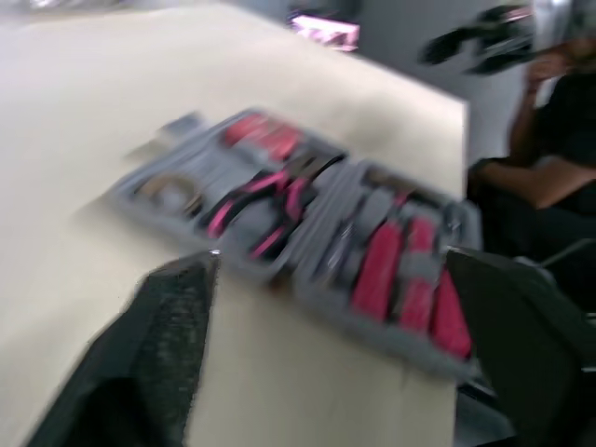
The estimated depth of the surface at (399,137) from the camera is 47.6 cm.
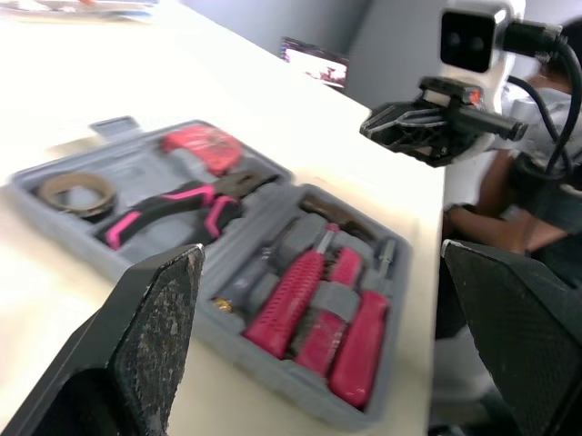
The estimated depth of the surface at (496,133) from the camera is 22.4 cm.
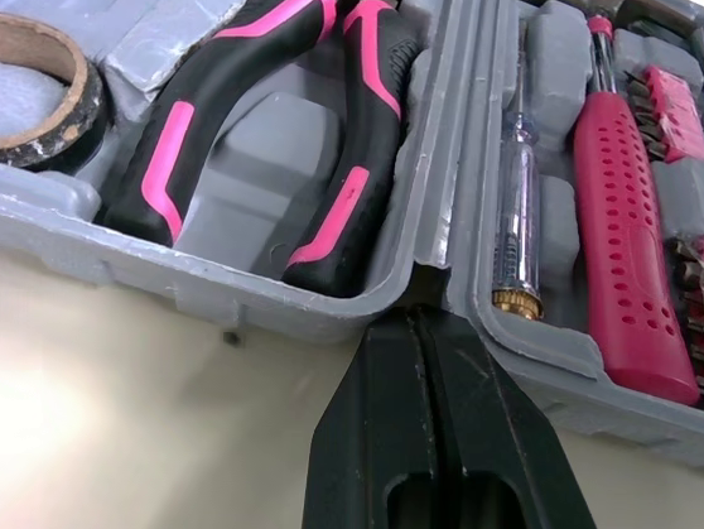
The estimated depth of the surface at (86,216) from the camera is 8.5 cm.
